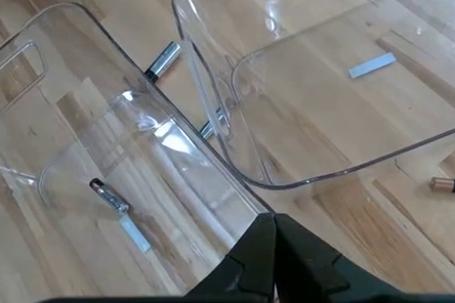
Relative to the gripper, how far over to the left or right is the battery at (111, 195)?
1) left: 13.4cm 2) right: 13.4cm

1) left: 13.4cm

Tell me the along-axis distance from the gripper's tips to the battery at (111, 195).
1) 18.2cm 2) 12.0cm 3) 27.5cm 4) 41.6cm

1) 18.2cm

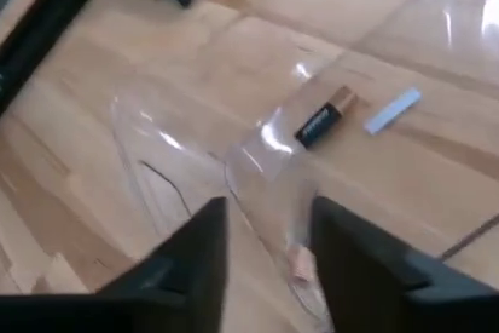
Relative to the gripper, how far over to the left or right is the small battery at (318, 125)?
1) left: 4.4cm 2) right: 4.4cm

2) right: 4.4cm

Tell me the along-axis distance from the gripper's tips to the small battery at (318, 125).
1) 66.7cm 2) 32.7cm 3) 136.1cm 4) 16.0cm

4) 16.0cm

